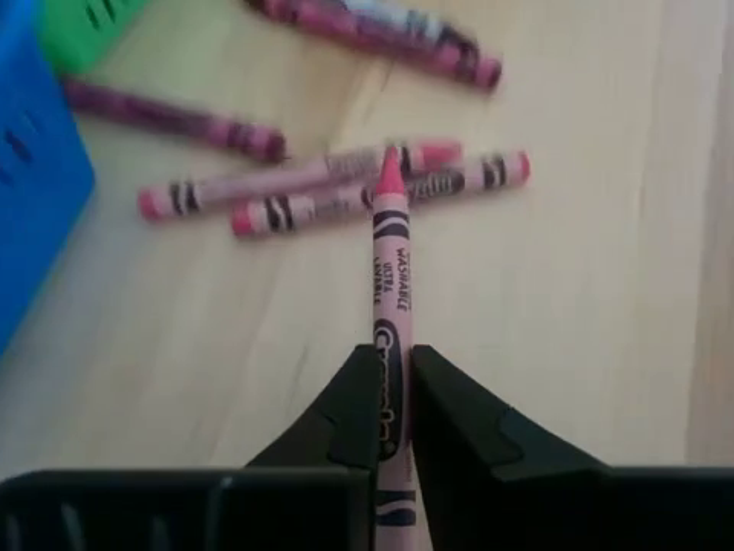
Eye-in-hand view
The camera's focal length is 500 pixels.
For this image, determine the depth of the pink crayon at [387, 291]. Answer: around 4 inches
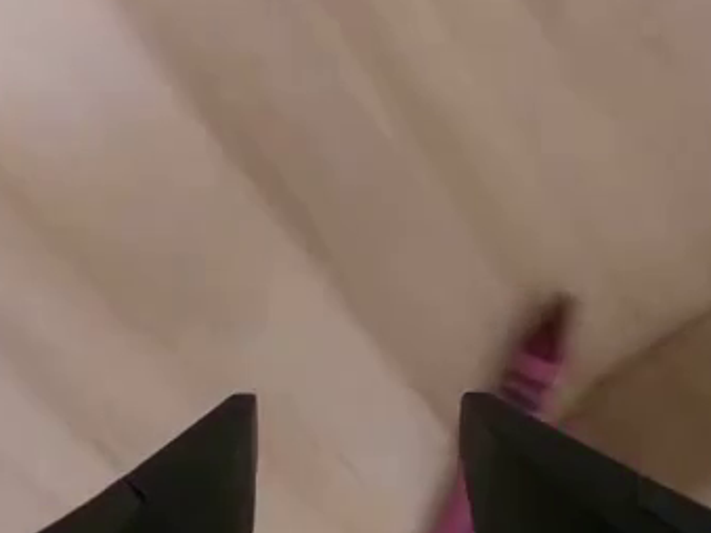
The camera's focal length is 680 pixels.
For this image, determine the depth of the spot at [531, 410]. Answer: around 5 inches
